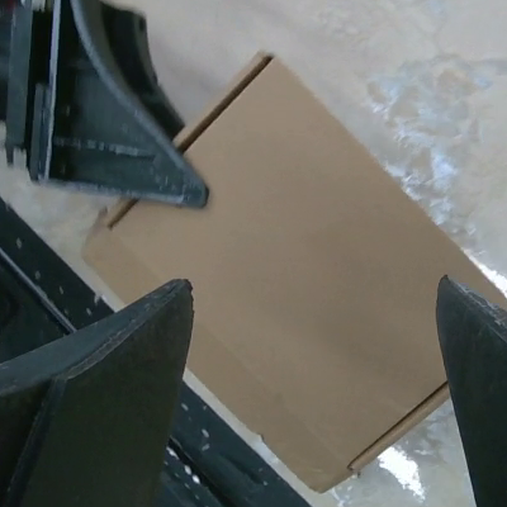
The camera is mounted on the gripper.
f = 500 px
Operator: Checking: how far is the box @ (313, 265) from my camera right now? (in centimeters)
Robot: 26.7 cm.
Operator: Is the pointing axis of your fingers within 4 cm of the box?
Robot: No.
